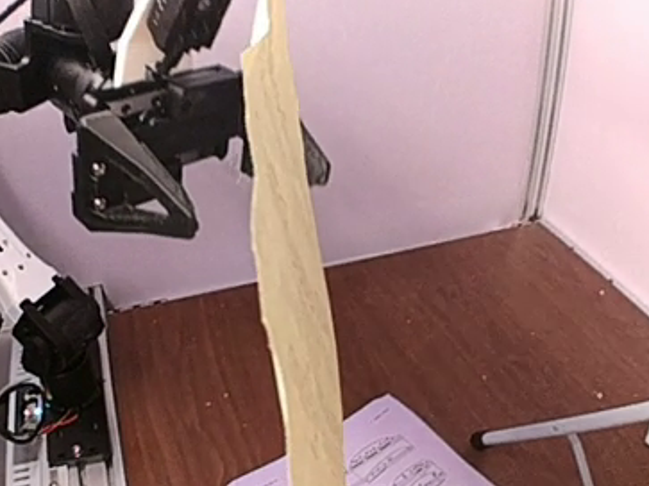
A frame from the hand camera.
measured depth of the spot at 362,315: 776 mm.
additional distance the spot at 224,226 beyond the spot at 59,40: 481 mm.
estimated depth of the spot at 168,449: 587 mm.
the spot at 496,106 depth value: 910 mm.
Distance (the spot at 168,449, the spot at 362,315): 305 mm.
